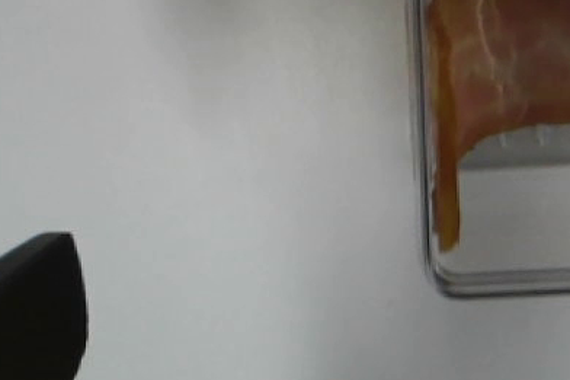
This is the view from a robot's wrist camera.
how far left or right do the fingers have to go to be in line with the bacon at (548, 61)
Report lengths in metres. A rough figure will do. right 0.05 metres
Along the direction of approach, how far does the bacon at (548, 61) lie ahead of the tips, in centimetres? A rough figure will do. about 9 centimetres
